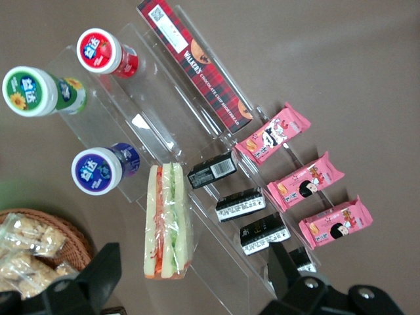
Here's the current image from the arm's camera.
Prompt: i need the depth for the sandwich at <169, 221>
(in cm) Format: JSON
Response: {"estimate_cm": 30.6}

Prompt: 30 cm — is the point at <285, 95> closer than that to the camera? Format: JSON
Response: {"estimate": false}

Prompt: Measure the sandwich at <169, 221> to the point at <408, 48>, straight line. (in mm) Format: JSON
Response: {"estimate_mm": 508}

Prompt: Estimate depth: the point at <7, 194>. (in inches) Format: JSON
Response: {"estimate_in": 22.3}

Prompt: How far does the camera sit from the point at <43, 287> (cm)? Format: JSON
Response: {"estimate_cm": 51.1}

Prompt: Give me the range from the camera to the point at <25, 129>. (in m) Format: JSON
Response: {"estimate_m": 0.535}

